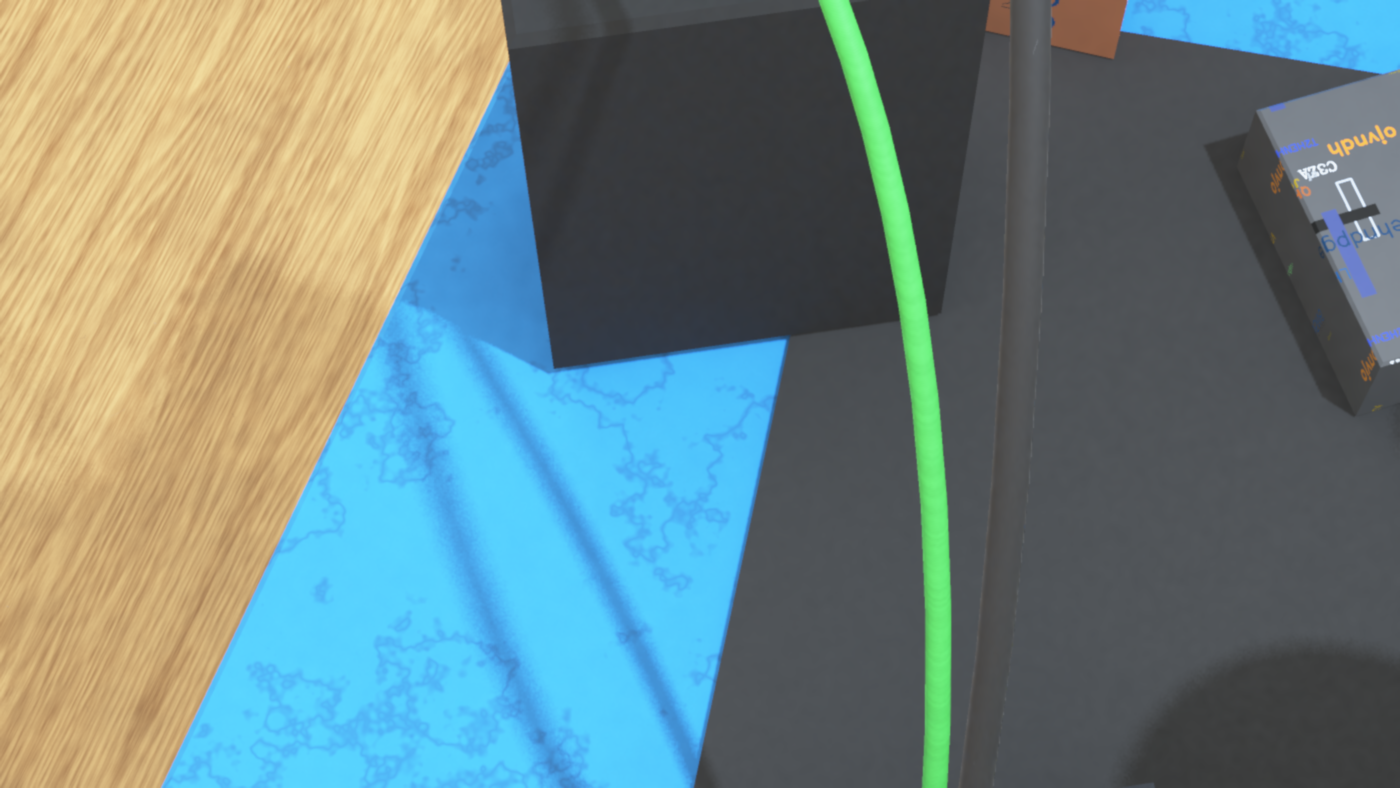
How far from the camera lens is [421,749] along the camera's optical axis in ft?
1.975

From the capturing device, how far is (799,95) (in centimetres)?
54.2

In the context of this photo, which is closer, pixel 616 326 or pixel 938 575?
pixel 938 575

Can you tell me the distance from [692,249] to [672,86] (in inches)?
2.77

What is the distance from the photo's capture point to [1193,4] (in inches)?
27.09

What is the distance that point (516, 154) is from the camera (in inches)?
26.40

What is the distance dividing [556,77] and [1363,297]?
21.2cm

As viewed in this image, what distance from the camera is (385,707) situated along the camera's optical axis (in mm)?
607

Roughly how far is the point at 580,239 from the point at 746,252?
1.63 inches

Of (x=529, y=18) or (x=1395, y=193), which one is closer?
(x=529, y=18)

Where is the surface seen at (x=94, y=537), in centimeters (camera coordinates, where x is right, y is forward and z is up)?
(-34.5, 148.1, -8.2)

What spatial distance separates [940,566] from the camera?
0.463 meters

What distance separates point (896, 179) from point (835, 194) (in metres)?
0.145

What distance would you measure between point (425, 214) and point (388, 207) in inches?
0.91

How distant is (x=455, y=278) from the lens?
2.150ft

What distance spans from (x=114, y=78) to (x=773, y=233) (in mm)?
1100

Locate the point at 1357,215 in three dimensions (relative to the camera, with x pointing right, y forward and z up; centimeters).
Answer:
(15.8, 62.4, 4.3)

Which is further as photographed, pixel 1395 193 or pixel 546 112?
pixel 1395 193

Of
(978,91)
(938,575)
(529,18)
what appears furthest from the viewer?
(978,91)

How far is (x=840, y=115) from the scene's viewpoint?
55.2cm

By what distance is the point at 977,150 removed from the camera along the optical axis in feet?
2.187

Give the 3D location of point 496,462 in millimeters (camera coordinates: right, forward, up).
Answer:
(-50, 633, -17)

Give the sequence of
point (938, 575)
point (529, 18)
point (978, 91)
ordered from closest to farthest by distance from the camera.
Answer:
1. point (938, 575)
2. point (529, 18)
3. point (978, 91)
